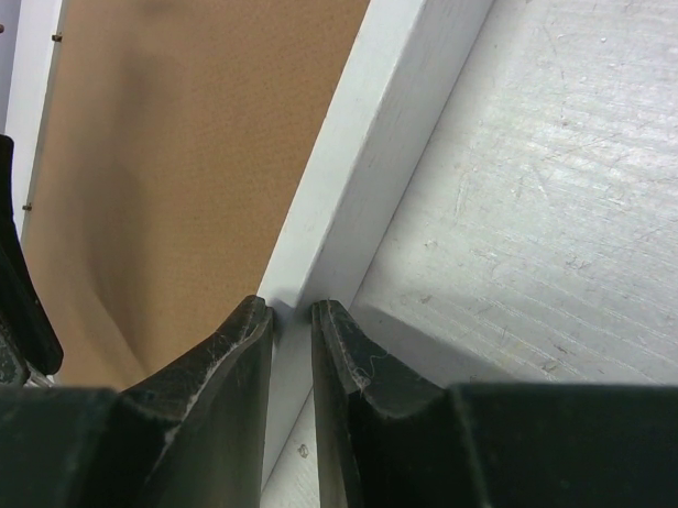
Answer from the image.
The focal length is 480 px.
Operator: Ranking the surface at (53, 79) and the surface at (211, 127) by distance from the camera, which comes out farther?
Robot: the surface at (53, 79)
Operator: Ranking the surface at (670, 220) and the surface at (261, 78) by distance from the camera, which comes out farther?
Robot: the surface at (261, 78)
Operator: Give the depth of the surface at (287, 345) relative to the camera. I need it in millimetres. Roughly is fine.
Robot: 153 mm
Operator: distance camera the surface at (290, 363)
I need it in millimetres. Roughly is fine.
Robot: 156 mm
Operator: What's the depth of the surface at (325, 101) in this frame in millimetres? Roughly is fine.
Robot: 157 mm
